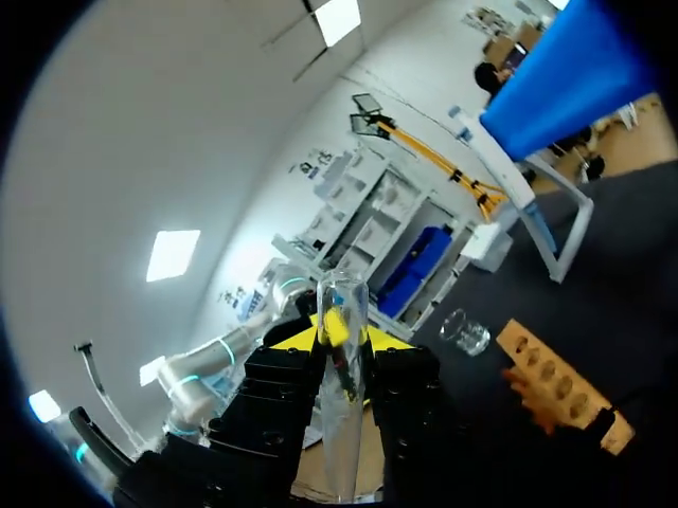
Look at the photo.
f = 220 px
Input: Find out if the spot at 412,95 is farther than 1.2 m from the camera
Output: Yes.
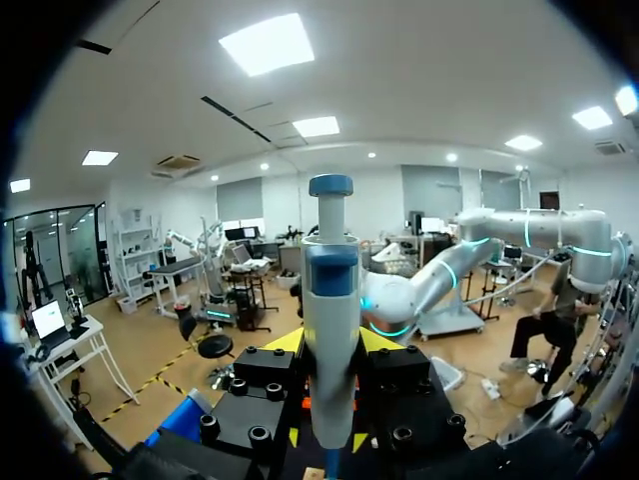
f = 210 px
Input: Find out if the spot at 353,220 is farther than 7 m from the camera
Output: No.
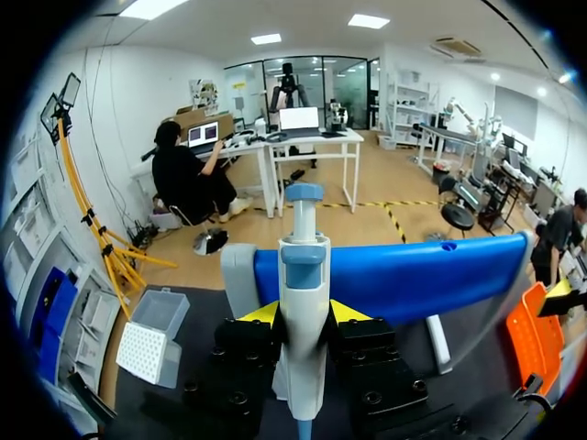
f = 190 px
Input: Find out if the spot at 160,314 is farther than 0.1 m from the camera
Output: Yes.
